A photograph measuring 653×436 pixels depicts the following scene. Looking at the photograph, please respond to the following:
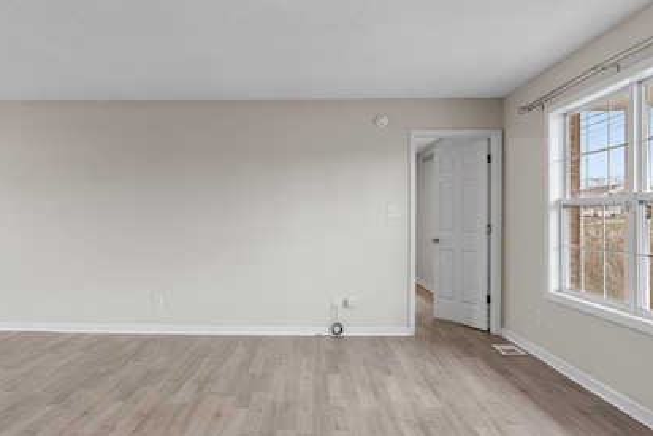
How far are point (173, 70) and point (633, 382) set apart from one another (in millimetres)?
3937

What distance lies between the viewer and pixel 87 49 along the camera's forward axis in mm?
3659

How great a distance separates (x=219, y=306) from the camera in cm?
506

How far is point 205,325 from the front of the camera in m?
5.03

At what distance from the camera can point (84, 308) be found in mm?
5041

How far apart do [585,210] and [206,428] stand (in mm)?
3093

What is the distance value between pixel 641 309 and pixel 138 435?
3.01 metres

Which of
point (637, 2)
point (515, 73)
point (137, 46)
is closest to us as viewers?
point (637, 2)

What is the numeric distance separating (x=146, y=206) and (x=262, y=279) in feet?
4.61

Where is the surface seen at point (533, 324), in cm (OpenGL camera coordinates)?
(180, -93, -446)

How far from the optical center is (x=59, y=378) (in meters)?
3.50

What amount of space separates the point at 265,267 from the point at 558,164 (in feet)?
9.21

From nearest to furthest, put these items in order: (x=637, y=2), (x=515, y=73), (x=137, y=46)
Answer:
(x=637, y=2) → (x=137, y=46) → (x=515, y=73)

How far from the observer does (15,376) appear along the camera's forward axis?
11.5 ft

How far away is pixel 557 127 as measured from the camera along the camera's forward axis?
4238mm

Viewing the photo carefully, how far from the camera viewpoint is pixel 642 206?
3.15 metres

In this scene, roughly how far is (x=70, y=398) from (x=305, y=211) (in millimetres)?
2770

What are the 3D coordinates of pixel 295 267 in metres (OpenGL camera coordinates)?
(-0.32, -0.51, -5.11)

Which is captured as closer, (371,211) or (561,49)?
(561,49)

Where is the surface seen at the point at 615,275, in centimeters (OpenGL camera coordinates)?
(194, -39, -350)

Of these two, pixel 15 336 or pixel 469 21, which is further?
pixel 15 336

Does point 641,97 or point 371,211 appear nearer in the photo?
point 641,97

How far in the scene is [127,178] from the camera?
5121 mm
